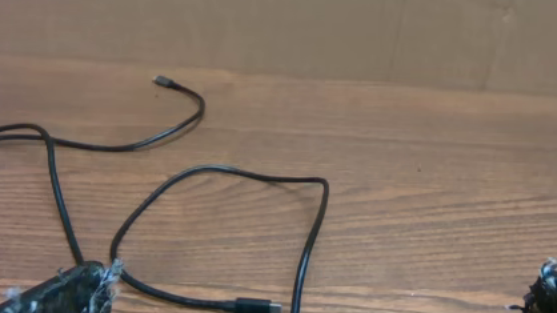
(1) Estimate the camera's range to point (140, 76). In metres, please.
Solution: About 0.586 m.
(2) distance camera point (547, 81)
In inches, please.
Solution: I'd estimate 23.8 in.
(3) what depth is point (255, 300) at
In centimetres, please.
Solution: That's 29.0 cm.
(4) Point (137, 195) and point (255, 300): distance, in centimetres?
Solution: Straight line: 15.3 cm.
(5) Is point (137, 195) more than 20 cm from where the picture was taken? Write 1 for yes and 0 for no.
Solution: 1
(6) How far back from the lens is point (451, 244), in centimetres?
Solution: I'd estimate 34.5 cm.
